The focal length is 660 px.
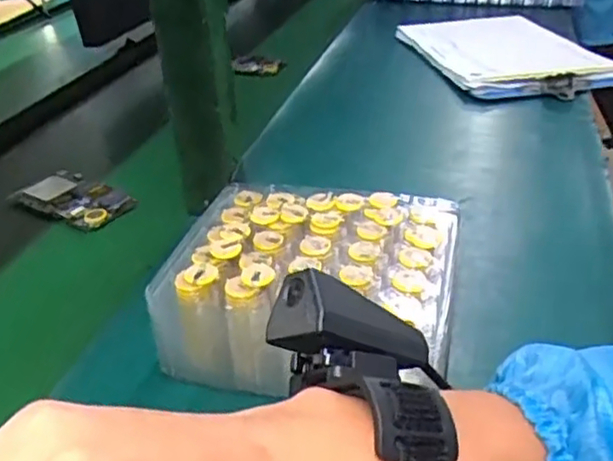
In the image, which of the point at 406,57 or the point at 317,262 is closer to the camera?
the point at 317,262

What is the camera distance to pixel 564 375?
0.27m

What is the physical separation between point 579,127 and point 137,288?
49.7cm

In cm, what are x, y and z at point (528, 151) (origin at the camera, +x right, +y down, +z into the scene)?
(22.2, -7.9, 65.6)

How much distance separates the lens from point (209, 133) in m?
0.50

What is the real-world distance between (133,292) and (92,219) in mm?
168

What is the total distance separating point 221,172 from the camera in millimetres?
519

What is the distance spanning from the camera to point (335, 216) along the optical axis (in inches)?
17.00

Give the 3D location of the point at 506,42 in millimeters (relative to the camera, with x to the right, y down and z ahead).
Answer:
(292, -275, 961)

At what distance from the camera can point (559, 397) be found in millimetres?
262

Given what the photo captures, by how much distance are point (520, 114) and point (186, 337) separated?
1.656 ft

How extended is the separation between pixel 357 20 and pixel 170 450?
91.3 cm

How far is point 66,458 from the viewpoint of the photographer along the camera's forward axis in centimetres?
15.5

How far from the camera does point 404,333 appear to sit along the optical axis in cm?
28.1

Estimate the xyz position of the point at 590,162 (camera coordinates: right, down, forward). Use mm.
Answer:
(278, -67, 642)

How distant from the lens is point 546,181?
2.030 ft

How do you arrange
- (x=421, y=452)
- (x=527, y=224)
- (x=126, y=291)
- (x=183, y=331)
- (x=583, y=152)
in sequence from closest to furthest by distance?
(x=421, y=452), (x=183, y=331), (x=126, y=291), (x=527, y=224), (x=583, y=152)

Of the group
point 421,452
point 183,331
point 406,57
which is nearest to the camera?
point 421,452

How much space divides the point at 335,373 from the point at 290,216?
202mm

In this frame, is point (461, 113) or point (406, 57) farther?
point (406, 57)

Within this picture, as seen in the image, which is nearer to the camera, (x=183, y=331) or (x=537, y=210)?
(x=183, y=331)

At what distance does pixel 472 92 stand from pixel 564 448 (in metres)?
0.60

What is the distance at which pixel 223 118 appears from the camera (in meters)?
0.50
